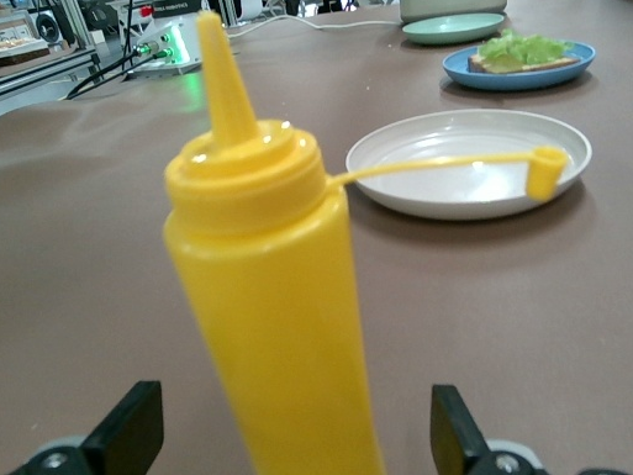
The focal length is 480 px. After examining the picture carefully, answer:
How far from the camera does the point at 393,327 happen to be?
268 mm

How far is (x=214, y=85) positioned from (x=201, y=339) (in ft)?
0.701

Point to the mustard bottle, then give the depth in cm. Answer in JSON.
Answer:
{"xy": [274, 318], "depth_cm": 11.0}

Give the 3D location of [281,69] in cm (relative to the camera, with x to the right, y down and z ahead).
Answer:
(-6.6, -32.2, 90.5)

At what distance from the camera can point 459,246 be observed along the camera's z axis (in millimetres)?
323

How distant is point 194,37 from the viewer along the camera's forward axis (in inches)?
42.50

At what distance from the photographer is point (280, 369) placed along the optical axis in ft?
0.390

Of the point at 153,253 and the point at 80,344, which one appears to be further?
the point at 153,253

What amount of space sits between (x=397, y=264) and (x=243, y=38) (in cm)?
120.2

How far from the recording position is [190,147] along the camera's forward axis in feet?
0.354

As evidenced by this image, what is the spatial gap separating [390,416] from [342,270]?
0.131 m

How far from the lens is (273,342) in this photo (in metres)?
0.114

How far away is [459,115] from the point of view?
476 millimetres

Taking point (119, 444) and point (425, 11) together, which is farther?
point (425, 11)

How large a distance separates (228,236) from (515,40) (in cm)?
64.3

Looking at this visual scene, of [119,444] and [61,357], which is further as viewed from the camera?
[61,357]

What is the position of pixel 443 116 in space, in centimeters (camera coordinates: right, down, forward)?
(13.0, -12.3, 47.8)

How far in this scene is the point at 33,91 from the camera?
1.779 metres
